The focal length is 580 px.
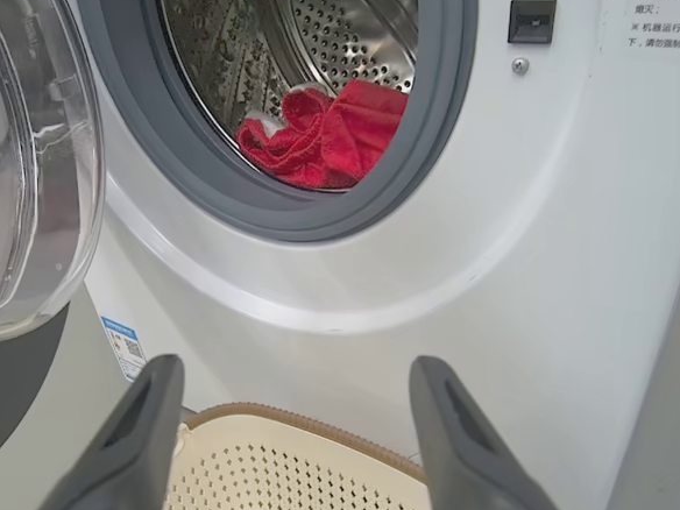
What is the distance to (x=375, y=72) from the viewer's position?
24.81 inches

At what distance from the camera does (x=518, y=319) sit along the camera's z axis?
14.17 inches

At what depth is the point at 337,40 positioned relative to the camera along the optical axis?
63.0cm

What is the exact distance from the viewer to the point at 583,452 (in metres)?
0.385

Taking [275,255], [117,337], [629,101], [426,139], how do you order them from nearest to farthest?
[629,101] < [426,139] < [275,255] < [117,337]

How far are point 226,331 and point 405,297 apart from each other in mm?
198

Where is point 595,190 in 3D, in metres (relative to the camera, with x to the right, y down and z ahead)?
(0.127, -0.032, 0.300)

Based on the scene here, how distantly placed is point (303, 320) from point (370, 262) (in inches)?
3.53

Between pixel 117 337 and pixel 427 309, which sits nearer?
pixel 427 309

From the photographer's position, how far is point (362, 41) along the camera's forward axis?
0.625 meters

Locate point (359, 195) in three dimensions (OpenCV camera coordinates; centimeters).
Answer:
(1.3, -4.1, 39.6)

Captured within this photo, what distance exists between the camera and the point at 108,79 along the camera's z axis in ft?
1.485

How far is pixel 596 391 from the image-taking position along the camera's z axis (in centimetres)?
35.8

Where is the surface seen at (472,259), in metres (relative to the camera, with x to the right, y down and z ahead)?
(0.083, 0.003, 0.370)

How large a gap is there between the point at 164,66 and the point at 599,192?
0.372 metres

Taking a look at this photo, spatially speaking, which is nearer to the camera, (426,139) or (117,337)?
(426,139)

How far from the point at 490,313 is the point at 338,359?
0.484 ft

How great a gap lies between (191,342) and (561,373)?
358mm

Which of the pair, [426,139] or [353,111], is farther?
[353,111]

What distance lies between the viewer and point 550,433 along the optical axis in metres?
0.393

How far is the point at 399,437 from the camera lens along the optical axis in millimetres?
478

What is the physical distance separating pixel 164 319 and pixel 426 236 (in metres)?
0.316

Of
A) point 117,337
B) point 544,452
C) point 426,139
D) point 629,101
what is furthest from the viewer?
point 117,337
